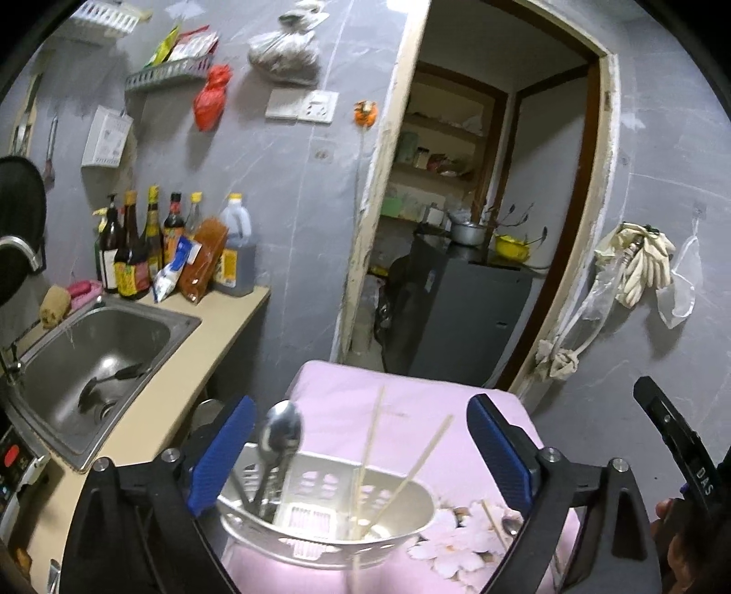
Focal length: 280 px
**Question:** In this picture, how far from the camera is the shiny metal spoon at (280, 434), in mm?
**Answer:** approx. 206 mm

**Question:** How far does the point at (533, 243) lie from the point of view of this shot, in mm?
**Answer:** approx. 1211 mm

**Question:** Taking depth into account, what's the distance between the loose chopstick at (494, 523) and the tabletop at (411, 402), in mm?
**Answer:** approx. 249 mm

**Question:** How far from the camera would you say the tabletop at (411, 402) is, in mm?
**Answer:** approx. 463 mm

